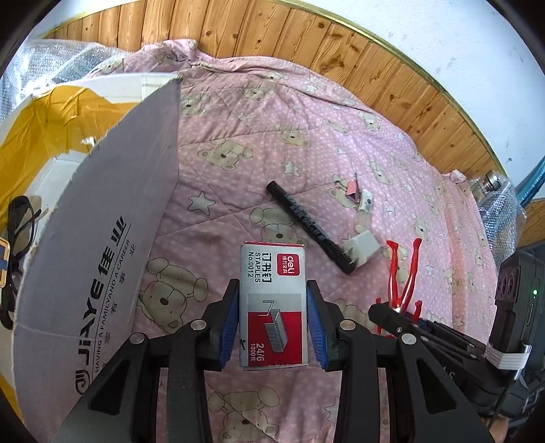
Operator: Estimate the camera's range to the cardboard box located at (102, 238). I need it in inches. Leave out the unit.
Robot: 3.2
Operator: What distance is point (404, 305) from the camera at? I need it in inches. Leave out the unit.
Robot: 6.1
Operator: What distance separates the pink bear-print quilt located at (272, 136) from the camera? I need it in inches. Leave out the unit.
Robot: 11.8
Operator: What's the distance to point (270, 259) from the camera position? I need it in inches. Leave out the unit.
Robot: 4.6
Operator: Between point (355, 213) and point (381, 131), which is nearer the lens?
Robot: point (355, 213)
Operator: Estimate depth: point (307, 91). I need it in inches. Leave out the unit.
Robot: 15.4
Operator: In terms of distance to the camera, which is greater: point (338, 386) or point (228, 52)?
Robot: point (228, 52)
